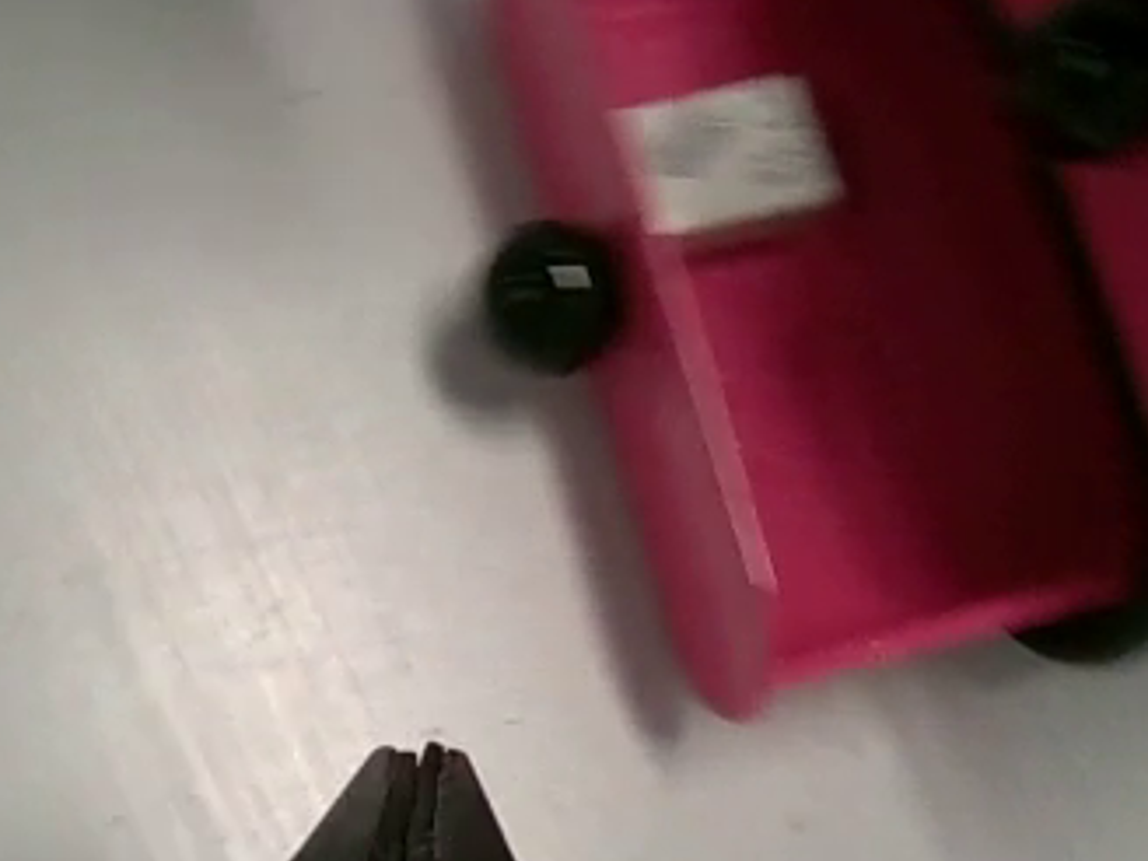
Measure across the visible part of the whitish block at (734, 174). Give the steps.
Real span ≈ 3.1 cm
Opposite edges: (713, 87), (747, 227)
Span in pixels = sqrt((747 - 713)^2 + (227 - 87)^2) = 144 px
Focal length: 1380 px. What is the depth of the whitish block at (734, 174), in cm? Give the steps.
Distance = focal length * real span / span in pixels = 1380 * 3.1 / 144 = 29.7 cm
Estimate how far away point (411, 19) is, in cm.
30.0
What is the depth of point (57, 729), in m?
0.246
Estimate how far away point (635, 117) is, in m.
0.282
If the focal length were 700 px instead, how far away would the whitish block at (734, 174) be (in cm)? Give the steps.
Distance = focal length * real span / span in pixels = 700 * 3.1 / 144 = 15.1 cm
